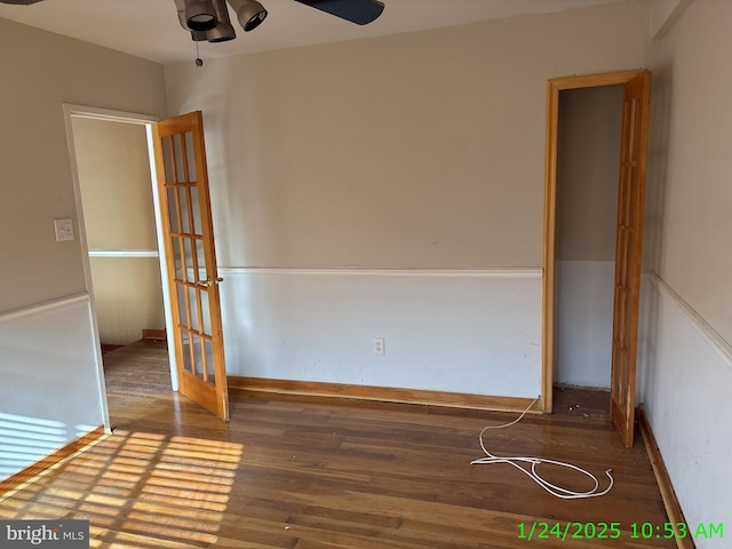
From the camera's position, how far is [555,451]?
277cm

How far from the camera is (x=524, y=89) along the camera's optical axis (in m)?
2.96

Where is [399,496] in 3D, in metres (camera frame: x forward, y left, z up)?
(2.42, -0.16, -1.04)

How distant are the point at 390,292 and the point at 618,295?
1.35 meters

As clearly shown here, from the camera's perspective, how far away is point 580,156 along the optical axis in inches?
131

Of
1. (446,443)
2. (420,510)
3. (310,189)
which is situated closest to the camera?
(420,510)

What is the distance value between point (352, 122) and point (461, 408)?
1952 mm

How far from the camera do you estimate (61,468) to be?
110 inches

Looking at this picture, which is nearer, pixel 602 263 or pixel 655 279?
pixel 655 279

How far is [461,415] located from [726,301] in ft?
6.16

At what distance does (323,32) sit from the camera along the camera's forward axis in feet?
9.96

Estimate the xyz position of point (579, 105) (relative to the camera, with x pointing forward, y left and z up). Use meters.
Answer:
(3.30, -1.36, 1.07)

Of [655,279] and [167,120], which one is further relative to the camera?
[167,120]

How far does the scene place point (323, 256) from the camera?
3500mm

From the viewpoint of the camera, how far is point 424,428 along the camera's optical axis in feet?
10.2

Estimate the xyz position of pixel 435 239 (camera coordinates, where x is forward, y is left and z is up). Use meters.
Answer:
(3.25, -0.43, 0.22)

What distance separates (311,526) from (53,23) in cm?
277

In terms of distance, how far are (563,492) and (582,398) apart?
1.12 meters

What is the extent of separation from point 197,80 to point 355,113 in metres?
1.17

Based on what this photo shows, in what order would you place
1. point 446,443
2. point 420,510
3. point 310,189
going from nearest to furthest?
point 420,510
point 446,443
point 310,189

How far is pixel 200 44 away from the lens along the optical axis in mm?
3160

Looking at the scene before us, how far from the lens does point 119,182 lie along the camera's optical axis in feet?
15.6

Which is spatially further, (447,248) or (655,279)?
(447,248)
